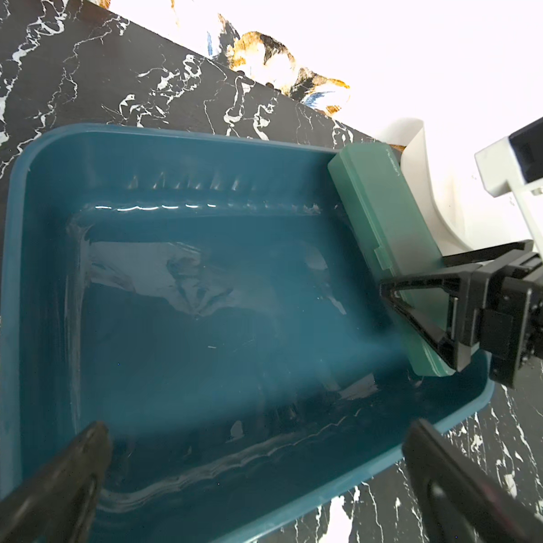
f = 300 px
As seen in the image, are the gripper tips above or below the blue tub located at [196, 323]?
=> In the image, the gripper tips are below the blue tub located at [196, 323].
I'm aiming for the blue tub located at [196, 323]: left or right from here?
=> Left, I think.
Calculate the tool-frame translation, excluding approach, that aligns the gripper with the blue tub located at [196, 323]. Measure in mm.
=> Go 54 mm left and 66 mm down.
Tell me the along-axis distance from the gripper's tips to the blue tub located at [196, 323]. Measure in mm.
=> That'd be 142 mm.
